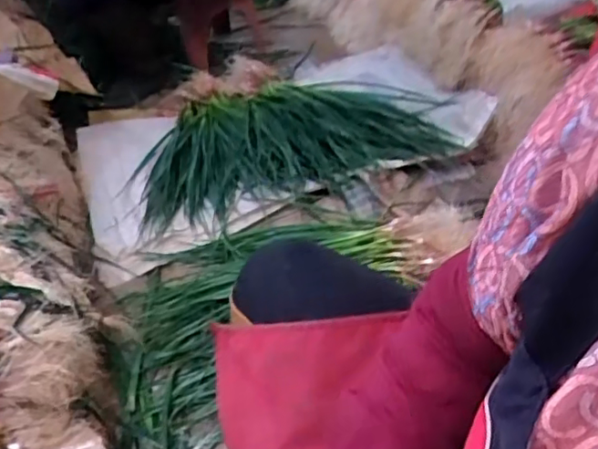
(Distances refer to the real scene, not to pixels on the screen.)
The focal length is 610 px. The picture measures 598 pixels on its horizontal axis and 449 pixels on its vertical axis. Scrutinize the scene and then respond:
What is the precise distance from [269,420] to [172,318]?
0.524 metres

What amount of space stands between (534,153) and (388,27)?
1669 mm

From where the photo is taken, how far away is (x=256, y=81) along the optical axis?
1712mm

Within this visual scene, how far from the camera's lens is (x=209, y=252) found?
1.207 meters

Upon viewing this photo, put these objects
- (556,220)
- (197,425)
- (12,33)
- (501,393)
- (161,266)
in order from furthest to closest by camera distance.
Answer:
(12,33) > (161,266) > (197,425) > (501,393) > (556,220)

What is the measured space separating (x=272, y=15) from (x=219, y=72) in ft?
2.195

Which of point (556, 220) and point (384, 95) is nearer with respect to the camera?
point (556, 220)

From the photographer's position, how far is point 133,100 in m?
1.796

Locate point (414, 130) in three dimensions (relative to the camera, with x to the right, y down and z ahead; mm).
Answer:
(288, -236, 1542)

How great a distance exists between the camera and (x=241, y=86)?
1.857 metres

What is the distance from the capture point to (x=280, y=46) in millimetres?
2177

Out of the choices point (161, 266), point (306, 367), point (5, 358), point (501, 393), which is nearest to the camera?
point (501, 393)

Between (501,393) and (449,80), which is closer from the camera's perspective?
(501,393)

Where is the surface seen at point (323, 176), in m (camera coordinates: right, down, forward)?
(0.052, -0.104, 1.331)

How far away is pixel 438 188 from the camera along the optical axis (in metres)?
1.319

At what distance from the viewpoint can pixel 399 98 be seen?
1.628m

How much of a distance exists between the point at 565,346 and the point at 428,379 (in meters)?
0.175

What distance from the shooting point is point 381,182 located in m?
1.322

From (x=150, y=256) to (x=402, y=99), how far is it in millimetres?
798

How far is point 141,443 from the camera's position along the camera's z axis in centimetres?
90.3

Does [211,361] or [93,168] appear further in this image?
[93,168]

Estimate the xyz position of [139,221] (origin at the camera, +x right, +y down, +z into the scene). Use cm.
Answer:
(-34.8, -0.7, 131.1)

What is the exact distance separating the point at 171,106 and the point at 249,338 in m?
1.396
